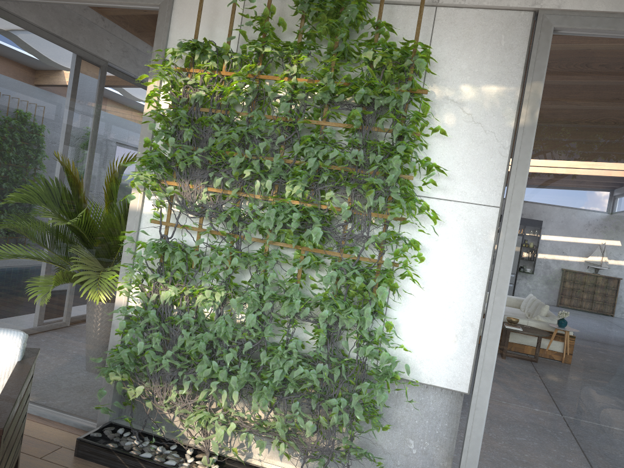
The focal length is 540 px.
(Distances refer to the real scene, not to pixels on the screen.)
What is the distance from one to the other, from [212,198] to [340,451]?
1.48 meters

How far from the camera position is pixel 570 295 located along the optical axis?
2.59 meters

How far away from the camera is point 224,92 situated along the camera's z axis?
290 centimetres

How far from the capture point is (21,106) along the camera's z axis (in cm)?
347

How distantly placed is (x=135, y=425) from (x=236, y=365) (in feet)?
2.90

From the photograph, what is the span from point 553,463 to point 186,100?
8.60 feet

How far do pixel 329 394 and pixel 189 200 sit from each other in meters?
1.27

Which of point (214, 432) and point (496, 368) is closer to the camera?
point (496, 368)

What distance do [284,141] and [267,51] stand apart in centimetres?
45

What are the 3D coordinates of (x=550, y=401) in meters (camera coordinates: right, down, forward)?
(1.15, 0.81, 2.61)

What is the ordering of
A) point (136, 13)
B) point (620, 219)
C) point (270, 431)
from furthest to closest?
point (136, 13) > point (270, 431) > point (620, 219)

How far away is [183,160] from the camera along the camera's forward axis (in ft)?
9.74

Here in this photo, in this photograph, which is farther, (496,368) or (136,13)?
(136,13)

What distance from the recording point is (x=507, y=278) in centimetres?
263

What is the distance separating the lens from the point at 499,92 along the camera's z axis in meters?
2.67

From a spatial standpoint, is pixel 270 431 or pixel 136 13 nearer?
pixel 270 431

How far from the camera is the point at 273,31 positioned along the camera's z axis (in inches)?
114

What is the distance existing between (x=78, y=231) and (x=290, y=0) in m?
1.87

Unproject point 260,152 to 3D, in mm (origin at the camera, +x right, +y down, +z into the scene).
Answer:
(-273, -435, 2866)

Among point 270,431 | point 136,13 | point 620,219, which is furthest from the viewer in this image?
point 136,13

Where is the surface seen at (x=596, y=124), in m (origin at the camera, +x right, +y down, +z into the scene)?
(1.35, -0.52, 2.57)

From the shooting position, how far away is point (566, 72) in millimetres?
2608

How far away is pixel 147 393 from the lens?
301cm
